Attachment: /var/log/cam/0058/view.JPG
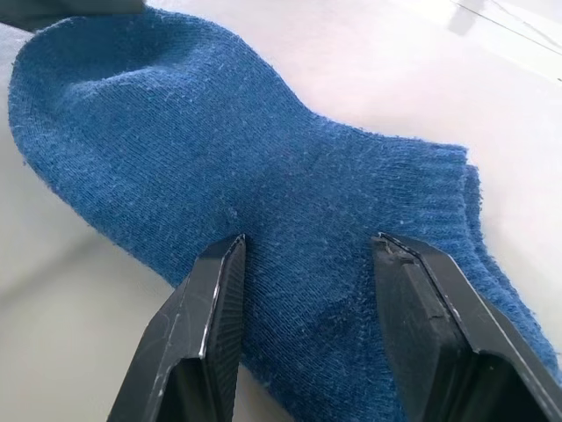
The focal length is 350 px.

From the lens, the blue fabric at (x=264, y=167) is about 4.4 in away.
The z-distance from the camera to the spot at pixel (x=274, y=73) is 5.3 in.
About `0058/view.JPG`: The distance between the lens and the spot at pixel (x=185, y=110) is 4.4 in.
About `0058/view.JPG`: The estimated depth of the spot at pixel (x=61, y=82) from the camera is 4.7 in.
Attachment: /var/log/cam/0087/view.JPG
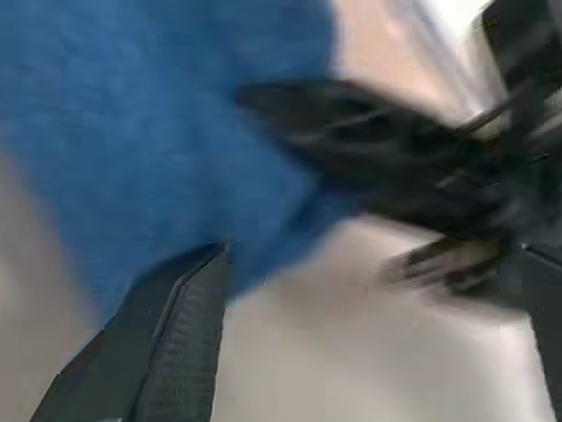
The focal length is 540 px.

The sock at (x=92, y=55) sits 3.7 in from the camera.
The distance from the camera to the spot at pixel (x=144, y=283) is 3.1 in.
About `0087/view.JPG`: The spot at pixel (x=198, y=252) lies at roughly 3.5 in from the camera.
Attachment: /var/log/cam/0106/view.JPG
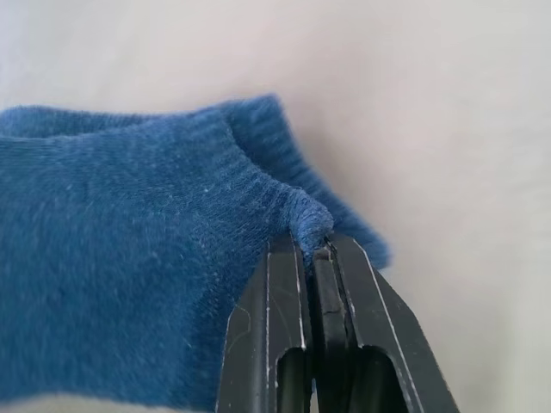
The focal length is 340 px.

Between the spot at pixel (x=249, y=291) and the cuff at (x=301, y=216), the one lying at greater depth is the cuff at (x=301, y=216).
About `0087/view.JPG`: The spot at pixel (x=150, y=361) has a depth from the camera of 2.5 in.
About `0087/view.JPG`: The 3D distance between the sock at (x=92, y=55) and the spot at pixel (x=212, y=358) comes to 2.2 in.
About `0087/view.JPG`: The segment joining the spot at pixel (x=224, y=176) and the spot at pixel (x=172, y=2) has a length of 1.4 in.
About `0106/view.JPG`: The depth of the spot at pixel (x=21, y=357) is 3.9 in.
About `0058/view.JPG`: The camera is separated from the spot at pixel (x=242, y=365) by 3.6 in.
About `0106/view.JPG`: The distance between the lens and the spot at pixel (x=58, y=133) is 4.6 in.
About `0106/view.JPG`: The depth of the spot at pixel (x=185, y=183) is 4.0 in.
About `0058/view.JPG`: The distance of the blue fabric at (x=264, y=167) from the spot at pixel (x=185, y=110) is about 1.3 in.
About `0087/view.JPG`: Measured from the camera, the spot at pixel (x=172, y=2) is 4.2 in away.
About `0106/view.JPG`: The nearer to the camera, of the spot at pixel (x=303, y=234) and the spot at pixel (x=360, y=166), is the spot at pixel (x=303, y=234).
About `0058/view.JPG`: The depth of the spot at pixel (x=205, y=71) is 4.7 in.
